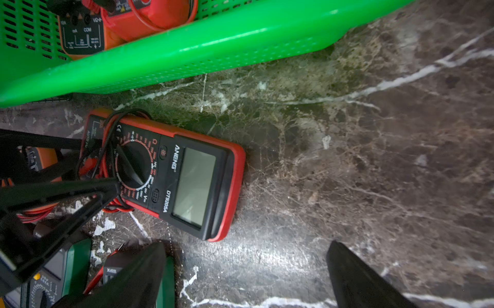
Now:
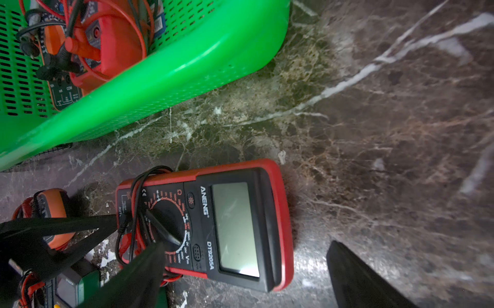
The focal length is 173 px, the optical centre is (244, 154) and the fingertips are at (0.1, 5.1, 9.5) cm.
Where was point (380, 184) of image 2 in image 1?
[419, 179]
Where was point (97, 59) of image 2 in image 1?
[144, 1]
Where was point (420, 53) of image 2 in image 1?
[480, 63]
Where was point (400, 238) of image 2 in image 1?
[429, 229]
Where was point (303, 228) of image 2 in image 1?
[336, 213]
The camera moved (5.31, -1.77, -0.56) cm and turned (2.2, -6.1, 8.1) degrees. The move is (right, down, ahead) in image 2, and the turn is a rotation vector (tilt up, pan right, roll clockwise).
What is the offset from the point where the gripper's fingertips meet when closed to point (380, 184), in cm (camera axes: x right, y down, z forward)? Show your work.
Match in image 1: (419, 179)
Lens distortion: small
Without the rotation = (419, 179) rotated by (-2.2, 6.1, -8.1) degrees = (464, 160)
Shift in x = 464 - 380 = 84 px
Pixels from centre = 464 - 244 = 220 px
Depth = (focal length * move right - pixels from centre * move ahead) / shift = (173 * 5.31 - 220 * (-0.56)) / 84 = (918.63 - (-123.2)) / 84 = 1041.83 / 84 = 12.4 cm
Right of the camera ~ 9.7 cm
Down from the camera ~ 2.0 cm
From the fingertips = (right, down, depth) - fingertips = (9.7, 2.0, 12.4) - (0.1, 5.1, 9.5) = (9.6, -3.1, 2.9) cm
Between the fingers? no
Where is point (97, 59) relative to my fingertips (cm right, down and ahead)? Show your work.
Match in image 1: (144, 1)
Lens distortion: small
Without the rotation = (144, 1) rotated by (-2.2, 6.1, -8.1) degrees = (152, 33)
Shift in x = 152 - 97 = 55 px
Pixels from centre = 152 - 244 = -92 px
Depth = (focal length * move right - pixels from centre * move ahead) / shift = (173 * 5.31 - (-92) * (-0.56)) / 55 = (918.63 - 51.52) / 55 = 867.11 / 55 = 15.8 cm
Right of the camera ~ -13.5 cm
Down from the camera ~ -8.1 cm
From the fingertips = (right, down, depth) - fingertips = (-13.5, -8.1, 15.8) - (0.1, 5.1, 9.5) = (-13.6, -13.2, 6.3) cm
Between the fingers? no
